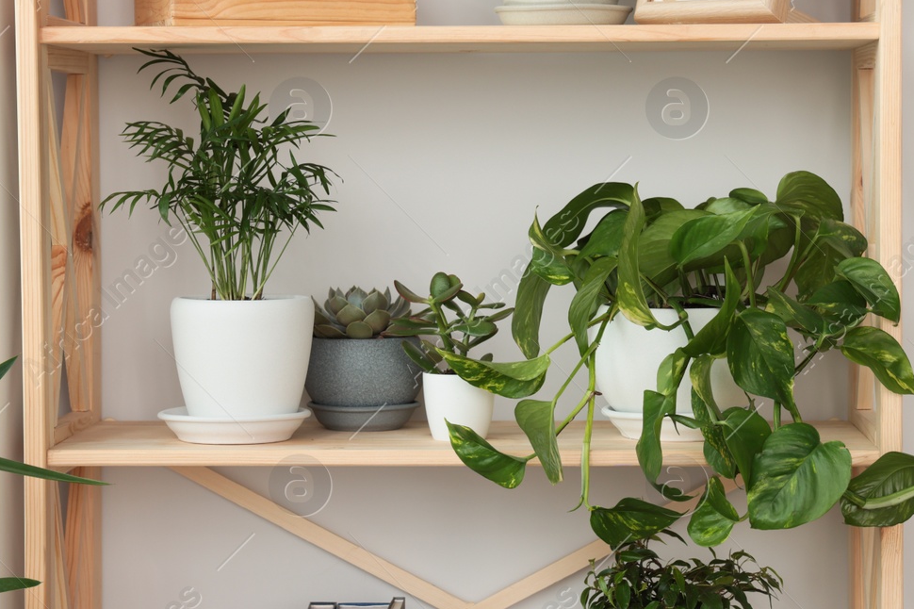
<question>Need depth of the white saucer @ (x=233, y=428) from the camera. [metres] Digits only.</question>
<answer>1.68</answer>
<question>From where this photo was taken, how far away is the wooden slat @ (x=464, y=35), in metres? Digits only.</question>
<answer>1.64</answer>
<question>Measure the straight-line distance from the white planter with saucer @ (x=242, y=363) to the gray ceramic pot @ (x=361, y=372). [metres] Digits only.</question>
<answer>0.14</answer>
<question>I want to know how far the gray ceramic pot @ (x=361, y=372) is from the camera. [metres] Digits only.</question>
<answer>1.75</answer>
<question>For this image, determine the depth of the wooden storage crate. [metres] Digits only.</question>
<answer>1.67</answer>
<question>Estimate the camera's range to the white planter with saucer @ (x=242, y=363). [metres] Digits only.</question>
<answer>1.68</answer>
